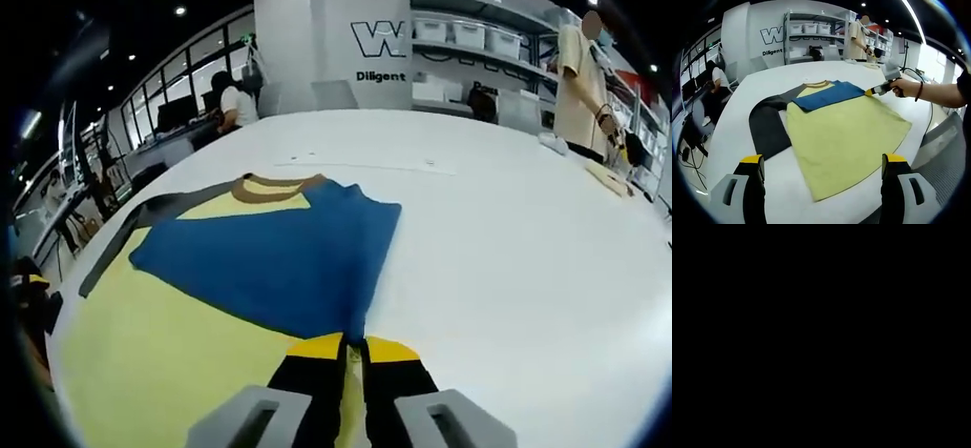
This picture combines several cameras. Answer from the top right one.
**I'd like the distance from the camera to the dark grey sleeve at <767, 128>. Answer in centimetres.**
23.2 centimetres

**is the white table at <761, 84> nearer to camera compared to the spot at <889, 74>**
no

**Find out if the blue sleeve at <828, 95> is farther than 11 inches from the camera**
yes

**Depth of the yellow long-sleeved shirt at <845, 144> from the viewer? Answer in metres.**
0.209 metres

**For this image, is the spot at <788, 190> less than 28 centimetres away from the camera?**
yes

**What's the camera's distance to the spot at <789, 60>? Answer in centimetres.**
176.8 centimetres

